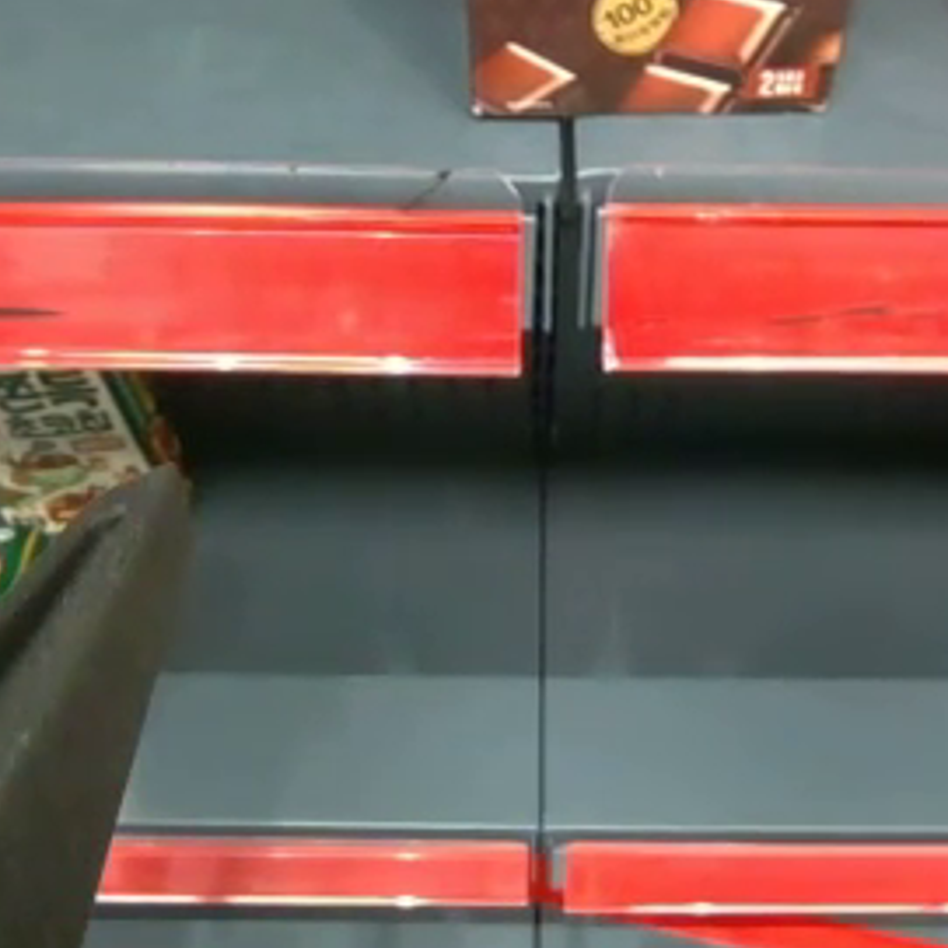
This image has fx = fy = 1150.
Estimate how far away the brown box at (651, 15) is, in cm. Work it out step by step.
True size ≈ 9.1 cm
Opposite edges: (470, 15), (844, 15)
Size in the image = 844 - 470 = 374 px
Depth = focal length × true size / size in the image = 1150 × 9.1 / 374 = 28.0 cm
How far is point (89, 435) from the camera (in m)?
0.629
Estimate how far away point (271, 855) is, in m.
0.604
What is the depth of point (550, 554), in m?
0.721
